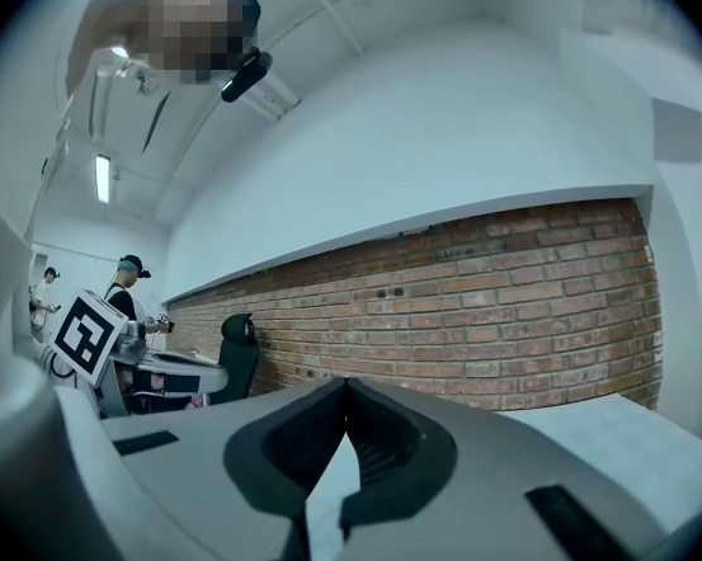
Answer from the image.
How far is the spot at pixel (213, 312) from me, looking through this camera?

1.51 m

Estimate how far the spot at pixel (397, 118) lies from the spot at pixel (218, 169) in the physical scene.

2.15 m

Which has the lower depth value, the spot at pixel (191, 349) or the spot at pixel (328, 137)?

The spot at pixel (328, 137)

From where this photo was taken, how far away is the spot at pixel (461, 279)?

0.61 m

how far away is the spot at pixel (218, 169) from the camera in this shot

1.80 m

